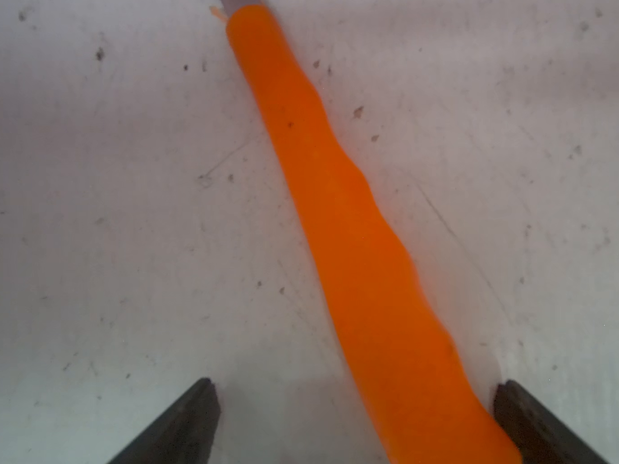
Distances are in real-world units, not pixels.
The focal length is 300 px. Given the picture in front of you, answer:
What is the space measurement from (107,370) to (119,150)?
0.227 ft

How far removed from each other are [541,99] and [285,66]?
80 millimetres

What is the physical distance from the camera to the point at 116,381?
0.370ft

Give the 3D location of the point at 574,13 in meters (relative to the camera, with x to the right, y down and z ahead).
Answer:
(0.082, -0.064, 0.081)

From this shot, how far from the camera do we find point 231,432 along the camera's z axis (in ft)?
0.351

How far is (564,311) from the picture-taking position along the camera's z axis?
0.274 ft

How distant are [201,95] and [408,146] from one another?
7.0cm

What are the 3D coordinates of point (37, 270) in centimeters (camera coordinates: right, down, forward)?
(-9.0, 1.2, 11.6)

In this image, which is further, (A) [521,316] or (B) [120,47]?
(B) [120,47]

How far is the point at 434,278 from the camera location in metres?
0.091

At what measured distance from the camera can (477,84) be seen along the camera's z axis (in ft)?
0.287

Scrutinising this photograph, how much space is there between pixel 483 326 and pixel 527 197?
4.0 cm

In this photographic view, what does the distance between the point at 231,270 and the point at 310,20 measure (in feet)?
0.264

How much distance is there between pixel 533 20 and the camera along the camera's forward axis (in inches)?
3.30

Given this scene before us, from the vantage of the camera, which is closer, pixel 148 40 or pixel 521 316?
pixel 521 316

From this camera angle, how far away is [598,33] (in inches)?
3.16

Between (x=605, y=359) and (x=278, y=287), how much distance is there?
0.104m

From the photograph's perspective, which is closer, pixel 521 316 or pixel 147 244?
pixel 521 316

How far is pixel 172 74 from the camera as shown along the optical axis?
106 millimetres

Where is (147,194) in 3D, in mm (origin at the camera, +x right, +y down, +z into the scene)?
(-53, -12, 109)

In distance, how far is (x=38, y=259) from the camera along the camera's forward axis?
0.116 meters
